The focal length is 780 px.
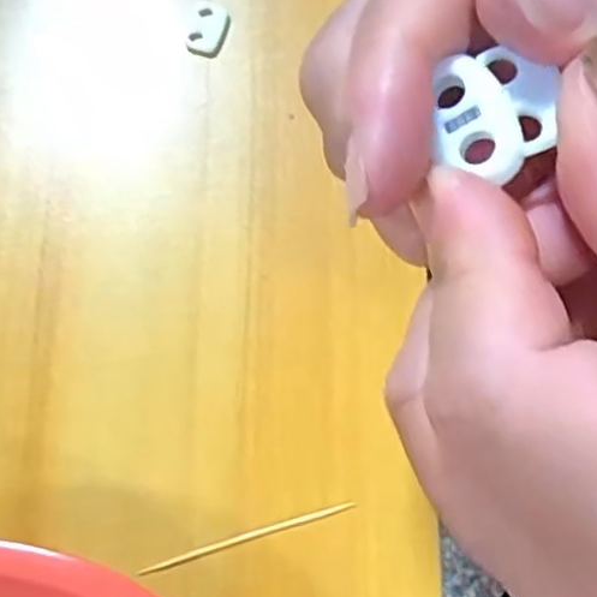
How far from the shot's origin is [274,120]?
0.26 m

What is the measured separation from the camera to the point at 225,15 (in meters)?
0.27

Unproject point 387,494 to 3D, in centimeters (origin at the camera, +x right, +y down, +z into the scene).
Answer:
(2.6, 5.7, 22.6)

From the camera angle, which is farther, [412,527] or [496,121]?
[412,527]

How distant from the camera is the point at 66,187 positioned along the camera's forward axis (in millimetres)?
248

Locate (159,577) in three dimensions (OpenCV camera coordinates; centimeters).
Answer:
(-3.9, 7.9, 21.9)

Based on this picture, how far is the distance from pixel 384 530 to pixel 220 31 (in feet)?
0.57

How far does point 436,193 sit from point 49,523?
162mm

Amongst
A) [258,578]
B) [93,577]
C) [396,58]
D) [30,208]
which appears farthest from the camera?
[30,208]

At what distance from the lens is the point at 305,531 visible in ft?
0.73

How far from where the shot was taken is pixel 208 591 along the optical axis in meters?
0.22

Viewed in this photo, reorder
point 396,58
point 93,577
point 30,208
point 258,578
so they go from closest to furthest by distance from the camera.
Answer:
point 396,58 → point 93,577 → point 258,578 → point 30,208

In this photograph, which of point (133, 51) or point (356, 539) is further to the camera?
point (133, 51)

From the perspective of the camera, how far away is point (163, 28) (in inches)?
10.48

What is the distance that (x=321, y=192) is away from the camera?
9.94 inches

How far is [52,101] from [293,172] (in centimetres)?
8.4

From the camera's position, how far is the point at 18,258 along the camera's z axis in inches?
9.55

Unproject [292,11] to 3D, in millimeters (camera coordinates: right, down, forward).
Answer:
(-2, -100, 272)

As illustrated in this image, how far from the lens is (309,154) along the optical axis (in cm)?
25.6

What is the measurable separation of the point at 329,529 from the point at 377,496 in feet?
0.06

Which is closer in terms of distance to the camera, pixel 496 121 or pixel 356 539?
pixel 496 121

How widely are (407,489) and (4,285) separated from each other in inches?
5.41

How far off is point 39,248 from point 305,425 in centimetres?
10.0
